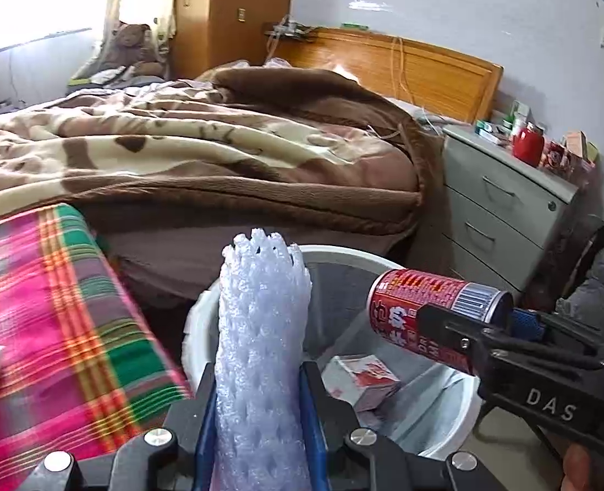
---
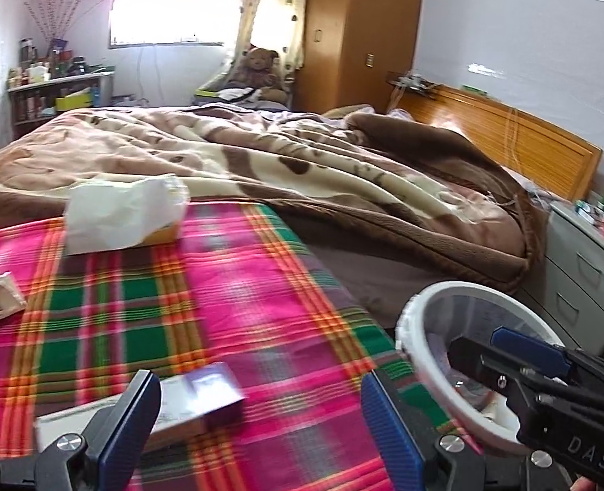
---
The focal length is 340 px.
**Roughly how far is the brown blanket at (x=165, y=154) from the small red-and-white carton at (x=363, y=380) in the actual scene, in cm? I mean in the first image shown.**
55.6

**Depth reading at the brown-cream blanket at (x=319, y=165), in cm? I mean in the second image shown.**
78.5

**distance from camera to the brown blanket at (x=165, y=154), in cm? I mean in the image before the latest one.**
62.5

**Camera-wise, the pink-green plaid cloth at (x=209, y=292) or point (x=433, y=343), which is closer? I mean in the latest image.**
pink-green plaid cloth at (x=209, y=292)

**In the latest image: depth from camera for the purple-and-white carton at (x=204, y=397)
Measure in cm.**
18.8

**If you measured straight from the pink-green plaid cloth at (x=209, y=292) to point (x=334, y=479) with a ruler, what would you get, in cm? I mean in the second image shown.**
20.0

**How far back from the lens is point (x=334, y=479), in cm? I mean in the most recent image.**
17.3

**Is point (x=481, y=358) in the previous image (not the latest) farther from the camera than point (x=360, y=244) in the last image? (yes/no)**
no

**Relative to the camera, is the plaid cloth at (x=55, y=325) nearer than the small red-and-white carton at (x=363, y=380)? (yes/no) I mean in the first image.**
yes

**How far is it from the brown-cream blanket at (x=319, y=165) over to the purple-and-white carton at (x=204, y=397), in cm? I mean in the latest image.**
66.7

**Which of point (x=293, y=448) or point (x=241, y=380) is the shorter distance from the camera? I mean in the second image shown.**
point (x=293, y=448)

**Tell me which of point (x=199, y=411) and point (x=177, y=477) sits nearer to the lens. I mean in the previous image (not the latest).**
point (x=177, y=477)

